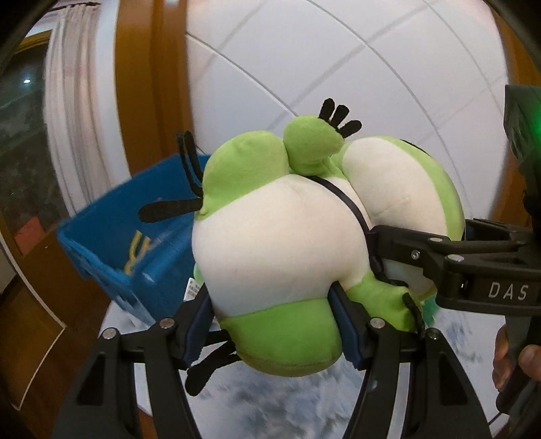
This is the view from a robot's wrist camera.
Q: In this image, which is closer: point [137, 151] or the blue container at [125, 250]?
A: the blue container at [125, 250]
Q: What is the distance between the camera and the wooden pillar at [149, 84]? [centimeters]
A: 62.3 cm
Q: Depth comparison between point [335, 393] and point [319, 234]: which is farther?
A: point [335, 393]
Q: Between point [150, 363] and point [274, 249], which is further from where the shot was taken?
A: point [274, 249]
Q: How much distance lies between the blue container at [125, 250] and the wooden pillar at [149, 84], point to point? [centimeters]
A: 69.7 cm
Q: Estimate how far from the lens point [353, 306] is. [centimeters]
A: 8.3 cm
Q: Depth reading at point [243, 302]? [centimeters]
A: 9.2 cm
